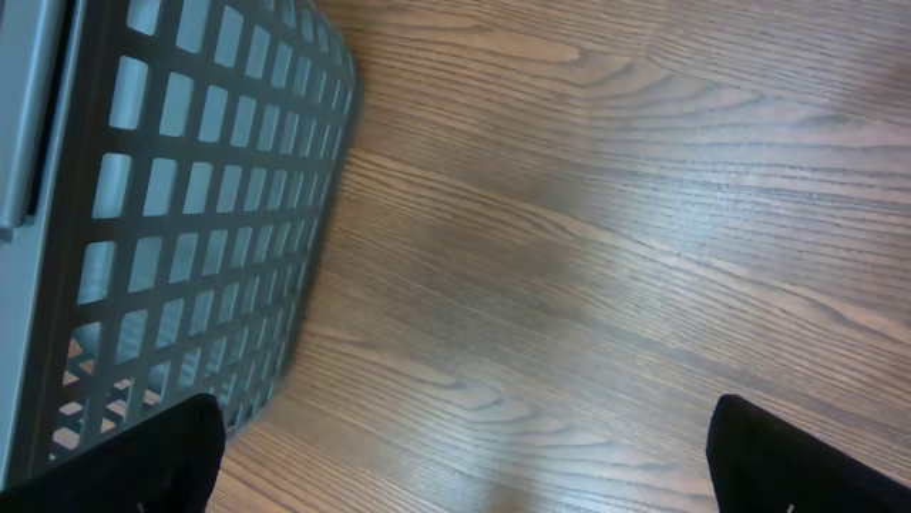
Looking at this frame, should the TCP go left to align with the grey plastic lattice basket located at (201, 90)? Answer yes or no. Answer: yes
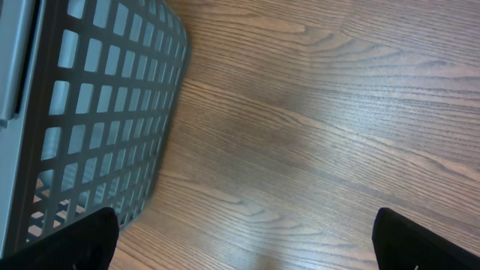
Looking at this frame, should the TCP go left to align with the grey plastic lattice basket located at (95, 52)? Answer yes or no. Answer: yes
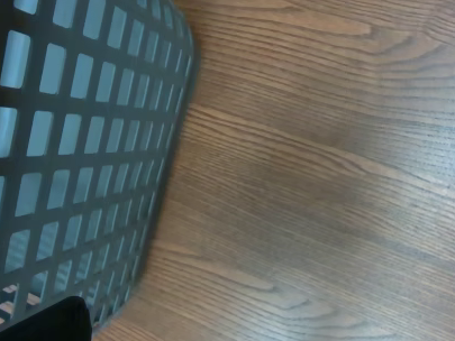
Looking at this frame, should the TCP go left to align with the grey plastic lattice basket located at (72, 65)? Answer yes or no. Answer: yes
